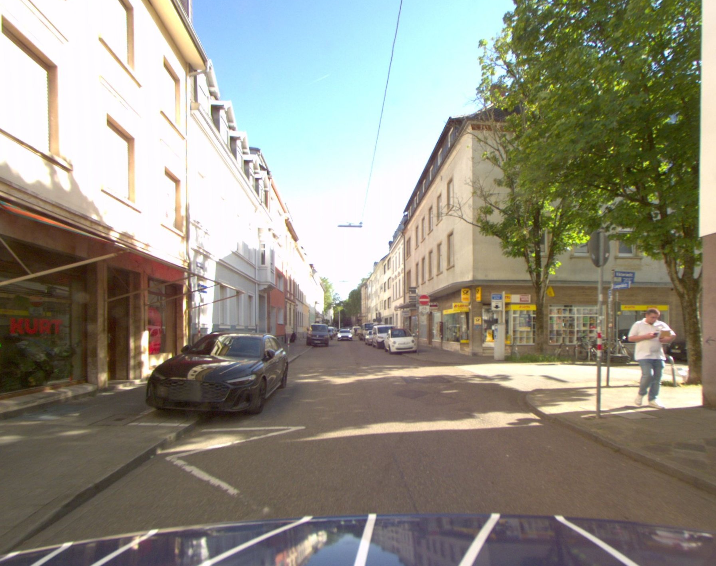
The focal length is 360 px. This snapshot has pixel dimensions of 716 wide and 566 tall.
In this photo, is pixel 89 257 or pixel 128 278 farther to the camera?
pixel 128 278

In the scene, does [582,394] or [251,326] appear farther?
[251,326]

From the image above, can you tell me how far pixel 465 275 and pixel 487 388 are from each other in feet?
35.1

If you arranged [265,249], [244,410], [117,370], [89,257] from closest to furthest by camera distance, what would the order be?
[244,410] < [89,257] < [117,370] < [265,249]

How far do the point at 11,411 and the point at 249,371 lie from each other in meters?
3.67

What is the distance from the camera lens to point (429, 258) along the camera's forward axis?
2841cm

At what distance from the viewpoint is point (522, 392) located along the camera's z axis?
928cm

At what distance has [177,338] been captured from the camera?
12.0 metres

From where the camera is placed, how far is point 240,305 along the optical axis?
1926 centimetres

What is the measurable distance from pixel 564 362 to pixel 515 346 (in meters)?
2.26

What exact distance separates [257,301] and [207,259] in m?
8.05

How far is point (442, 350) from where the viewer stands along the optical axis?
2316 cm

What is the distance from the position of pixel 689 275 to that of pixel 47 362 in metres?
15.1

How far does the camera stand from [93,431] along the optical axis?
5.58 meters

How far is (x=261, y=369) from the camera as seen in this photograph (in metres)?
6.96

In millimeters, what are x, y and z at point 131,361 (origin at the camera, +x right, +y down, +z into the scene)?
(-5721, 2028, 9330)

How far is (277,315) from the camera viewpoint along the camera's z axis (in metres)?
28.5

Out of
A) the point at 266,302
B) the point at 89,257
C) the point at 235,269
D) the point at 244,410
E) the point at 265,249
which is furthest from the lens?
the point at 266,302

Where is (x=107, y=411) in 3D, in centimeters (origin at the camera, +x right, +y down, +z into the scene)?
(-472, 244, 685)

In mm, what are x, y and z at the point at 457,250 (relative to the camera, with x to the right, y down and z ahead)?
(5834, -1791, 21337)

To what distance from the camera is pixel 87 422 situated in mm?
6015

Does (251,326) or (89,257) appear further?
(251,326)

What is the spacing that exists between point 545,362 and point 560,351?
138cm
